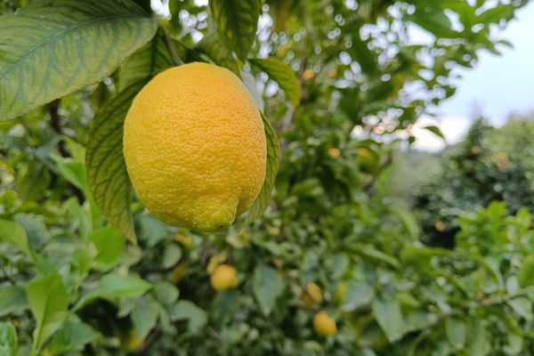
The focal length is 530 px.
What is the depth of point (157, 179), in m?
0.254
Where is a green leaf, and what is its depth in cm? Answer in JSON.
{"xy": [112, 163], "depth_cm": 30.7}
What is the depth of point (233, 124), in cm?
25.6
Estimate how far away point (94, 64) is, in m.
0.238
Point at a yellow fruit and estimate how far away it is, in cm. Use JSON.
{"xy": [195, 146], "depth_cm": 25.2}
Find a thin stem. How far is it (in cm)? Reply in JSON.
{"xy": [170, 44], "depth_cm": 29.6}
